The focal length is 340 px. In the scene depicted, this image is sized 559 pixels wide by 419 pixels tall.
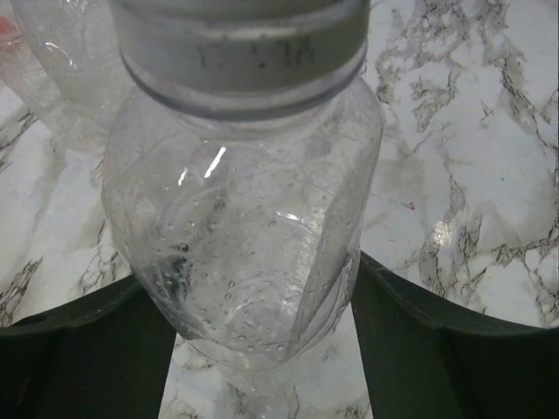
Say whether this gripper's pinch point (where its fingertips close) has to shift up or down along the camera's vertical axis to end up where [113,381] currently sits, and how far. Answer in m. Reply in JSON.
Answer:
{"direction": "down", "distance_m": 0.023}

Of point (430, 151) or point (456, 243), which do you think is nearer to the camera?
point (456, 243)

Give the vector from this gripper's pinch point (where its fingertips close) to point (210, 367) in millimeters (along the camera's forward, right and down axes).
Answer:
(77, -41, 84)

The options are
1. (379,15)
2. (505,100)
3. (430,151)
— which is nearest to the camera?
(430,151)

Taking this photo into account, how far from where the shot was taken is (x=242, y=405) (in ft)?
0.705

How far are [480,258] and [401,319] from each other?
7.95 inches

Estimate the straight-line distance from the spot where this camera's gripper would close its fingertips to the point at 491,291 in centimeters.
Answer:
18.1

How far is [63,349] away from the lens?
65 millimetres

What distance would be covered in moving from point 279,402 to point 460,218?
7.49 inches

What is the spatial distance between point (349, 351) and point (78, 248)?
8.93 inches

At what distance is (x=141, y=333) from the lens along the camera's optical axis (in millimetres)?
101

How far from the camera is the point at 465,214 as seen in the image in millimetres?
268

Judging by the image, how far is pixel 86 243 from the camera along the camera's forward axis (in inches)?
10.98

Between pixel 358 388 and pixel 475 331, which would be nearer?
pixel 475 331

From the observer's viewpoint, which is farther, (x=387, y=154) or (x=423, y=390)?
(x=387, y=154)

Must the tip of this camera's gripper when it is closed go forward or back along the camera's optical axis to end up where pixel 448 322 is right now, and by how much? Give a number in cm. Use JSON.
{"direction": "back", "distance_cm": 7.7}

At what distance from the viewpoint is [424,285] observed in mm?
243

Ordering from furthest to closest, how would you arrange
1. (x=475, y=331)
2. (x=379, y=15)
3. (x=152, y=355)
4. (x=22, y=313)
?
(x=379, y=15) → (x=22, y=313) → (x=152, y=355) → (x=475, y=331)

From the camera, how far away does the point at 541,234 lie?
25.5cm

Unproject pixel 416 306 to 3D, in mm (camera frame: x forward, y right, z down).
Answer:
(84, 33, 23)

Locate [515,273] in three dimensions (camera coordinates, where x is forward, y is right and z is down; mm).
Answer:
(243, 168, 43)

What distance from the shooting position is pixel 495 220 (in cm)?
26.3

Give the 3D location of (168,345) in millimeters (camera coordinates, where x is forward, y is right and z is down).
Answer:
(121, -41, 47)

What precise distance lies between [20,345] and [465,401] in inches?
3.00

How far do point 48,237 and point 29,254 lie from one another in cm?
1.9

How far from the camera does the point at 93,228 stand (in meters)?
0.286

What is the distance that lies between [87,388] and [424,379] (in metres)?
0.072
